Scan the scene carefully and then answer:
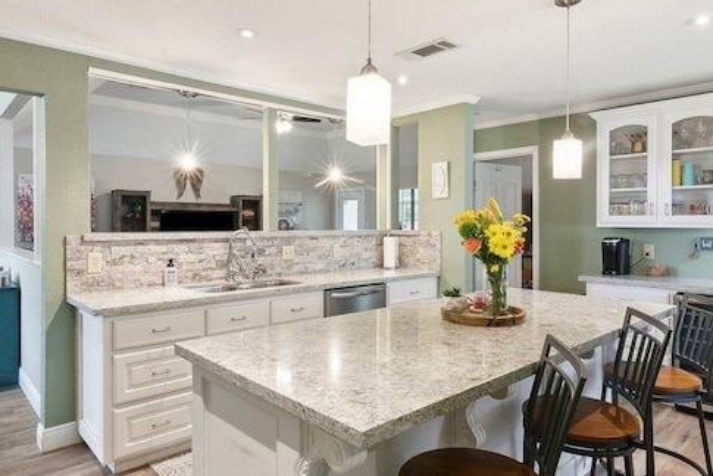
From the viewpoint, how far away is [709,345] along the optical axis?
2270 mm

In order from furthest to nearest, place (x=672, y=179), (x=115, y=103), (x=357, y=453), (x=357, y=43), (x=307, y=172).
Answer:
(x=307, y=172) > (x=115, y=103) > (x=672, y=179) > (x=357, y=43) > (x=357, y=453)

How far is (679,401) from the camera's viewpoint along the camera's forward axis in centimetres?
208

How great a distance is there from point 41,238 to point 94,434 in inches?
47.6

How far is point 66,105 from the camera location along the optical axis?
294cm

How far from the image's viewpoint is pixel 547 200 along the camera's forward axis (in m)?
4.75

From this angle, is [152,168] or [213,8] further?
[152,168]

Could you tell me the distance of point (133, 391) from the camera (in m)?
2.62

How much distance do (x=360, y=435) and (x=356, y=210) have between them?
6.97 m

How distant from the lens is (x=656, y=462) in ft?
8.75

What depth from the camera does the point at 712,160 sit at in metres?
3.53

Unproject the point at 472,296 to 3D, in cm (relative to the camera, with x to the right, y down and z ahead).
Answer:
(61, 30, 248)

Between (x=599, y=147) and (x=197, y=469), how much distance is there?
12.9ft

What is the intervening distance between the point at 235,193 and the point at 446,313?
537 cm

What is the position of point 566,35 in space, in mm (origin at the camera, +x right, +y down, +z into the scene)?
(1238, -1190, 2763)

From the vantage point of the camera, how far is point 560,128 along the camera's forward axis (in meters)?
4.62

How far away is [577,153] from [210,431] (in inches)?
86.3

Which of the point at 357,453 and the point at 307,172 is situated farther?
the point at 307,172

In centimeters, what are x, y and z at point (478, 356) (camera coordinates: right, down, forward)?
(40, 38, 155)

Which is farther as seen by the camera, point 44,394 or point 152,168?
point 152,168

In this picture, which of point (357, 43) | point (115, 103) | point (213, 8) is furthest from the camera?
point (115, 103)

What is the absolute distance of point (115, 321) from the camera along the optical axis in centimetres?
254

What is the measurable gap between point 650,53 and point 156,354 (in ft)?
11.7
